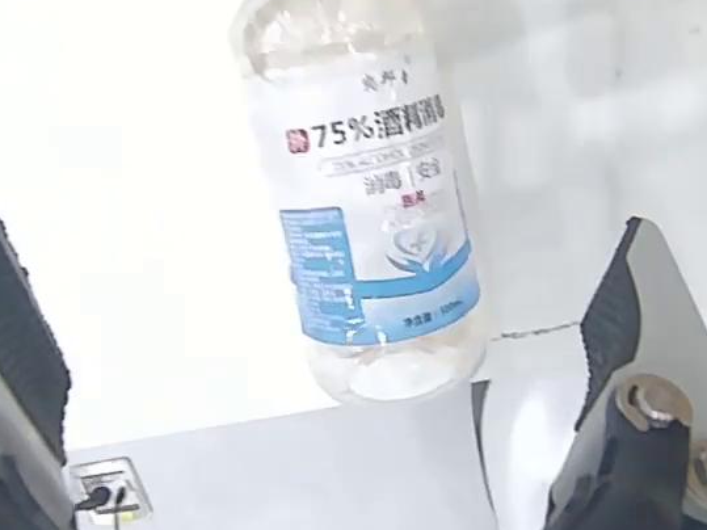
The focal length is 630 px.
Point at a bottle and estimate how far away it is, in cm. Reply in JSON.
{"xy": [352, 109], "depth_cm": 18.4}
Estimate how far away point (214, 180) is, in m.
0.258
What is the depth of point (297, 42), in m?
0.186
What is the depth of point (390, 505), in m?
0.955
